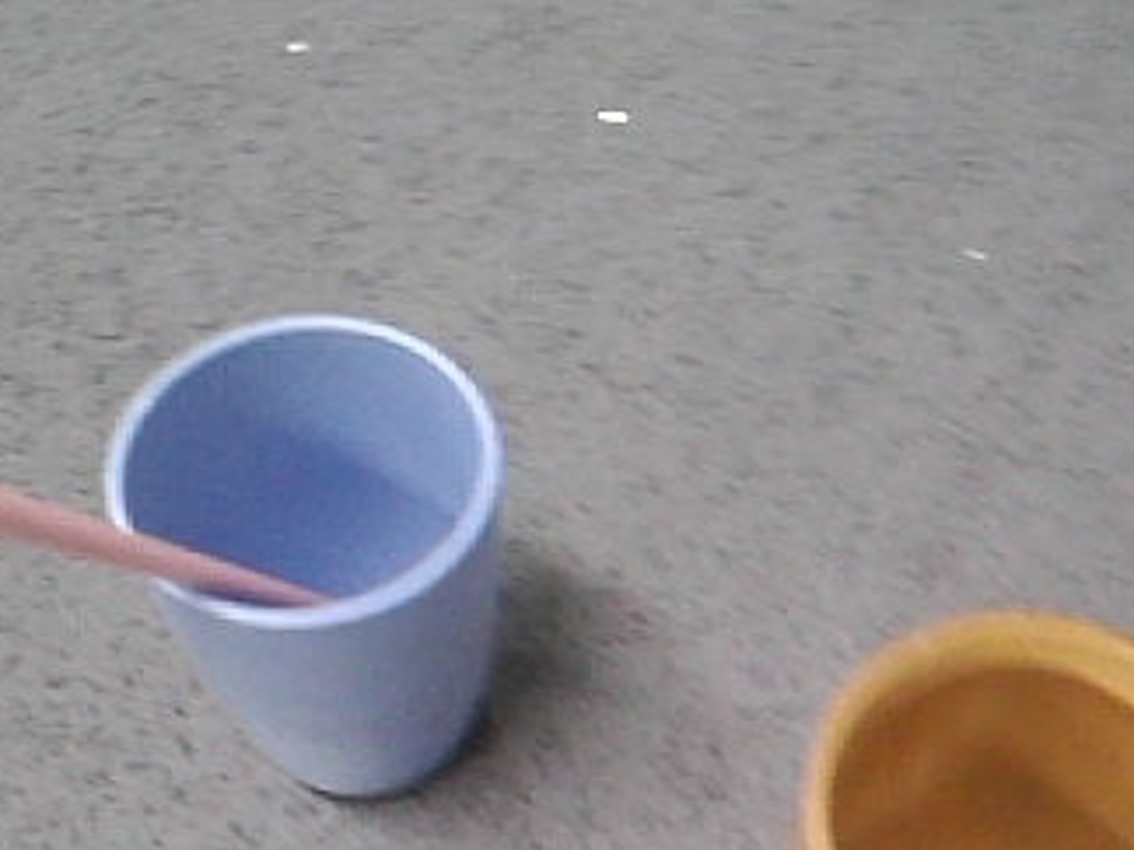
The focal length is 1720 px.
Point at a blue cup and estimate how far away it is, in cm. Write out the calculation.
Location: (313, 449)
Opposite edges: (231, 332), (454, 748)
Apparent size = sqrt((454 - 231)^2 + (748 - 332)^2) = 472 px
Actual size: about 11.1 cm
Depth = focal length * actual size / apparent size = 1720 * 11.1 / 472 = 40.4 cm
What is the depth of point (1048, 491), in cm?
48.9
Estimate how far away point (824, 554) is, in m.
0.47
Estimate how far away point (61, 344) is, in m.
0.50
